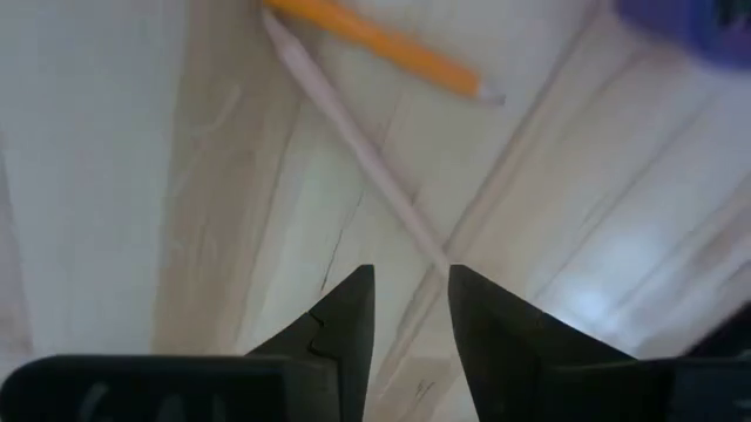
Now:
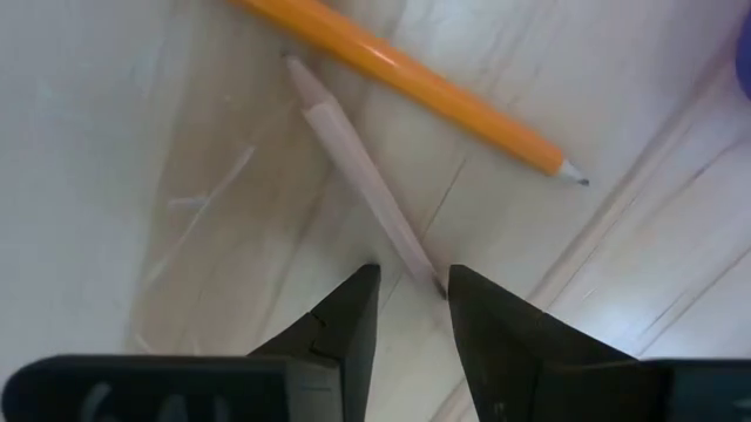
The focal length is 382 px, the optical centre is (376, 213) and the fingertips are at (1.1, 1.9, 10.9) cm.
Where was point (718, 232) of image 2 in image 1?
[620, 144]
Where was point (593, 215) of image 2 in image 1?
[513, 129]
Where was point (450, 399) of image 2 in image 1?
[419, 288]
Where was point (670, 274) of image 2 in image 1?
[587, 186]
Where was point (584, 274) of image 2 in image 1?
[512, 187]
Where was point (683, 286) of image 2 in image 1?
[597, 198]
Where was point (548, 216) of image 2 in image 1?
[477, 132]
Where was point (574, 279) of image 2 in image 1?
[504, 190]
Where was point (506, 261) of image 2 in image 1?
[449, 175]
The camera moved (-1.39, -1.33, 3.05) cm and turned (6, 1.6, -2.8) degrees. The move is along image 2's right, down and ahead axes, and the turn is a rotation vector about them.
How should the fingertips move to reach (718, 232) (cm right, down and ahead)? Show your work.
Match in image 1: (620, 144)
Lens distortion: small
Corrected for the turn = (620, 144) rotated by (-6, -1.6, 2.8) degrees = (605, 197)
Disparity in x = 605 − 718 = -113 px
Pixels from centre = 605 − 376 = 229 px
Depth = (focal length × move right − pixels from centre × move ahead) ÷ disparity = (382 × (-1.39) − 229 × 3.05) ÷ (-113) = (-530.98 − 698.45) ÷ (-113) = -1229.43 ÷ (-113) = 10.9 cm
Right of the camera ≈ 9.9 cm
Down from the camera ≈ 0.6 cm
From the fingertips = (right, down, depth) − fingertips = (9.9, 0.6, 10.9) − (1.1, 1.9, 10.9) = (8.8, -1.3, 0.0) cm
Would the fingertips close on that exact spot? no
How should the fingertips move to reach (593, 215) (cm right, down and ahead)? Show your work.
Match in image 1: (513, 129)
Lens distortion: small
Corrected for the turn = (513, 129) rotated by (-6, -1.6, 2.8) degrees = (502, 177)
Disparity in x = 502 − 593 = -91 px
Pixels from centre = 502 − 376 = 126 px
Depth = (focal length × move right − pixels from centre × move ahead) ÷ disparity = (382 × (-1.39) − 126 × 3.05) ÷ (-91) = (-530.98 − 384.3) ÷ (-91) = -915.28 ÷ (-91) = 10.1 cm
Right of the camera = (x − centre x) × depth ÷ focal length = (593 − 376) × 10.1 ÷ 382 = 5.7 cm
Down from the camera = (y − centre y) × depth ÷ focal length = (215 − 213) × 10.1 ÷ 382 = 0.1 cm
From the fingertips = (right, down, depth) − fingertips = (5.7, 0.1, 10.1) − (1.1, 1.9, 10.9) = (4.6, -1.8, -0.8) cm
Would the fingertips close on that exact spot? no
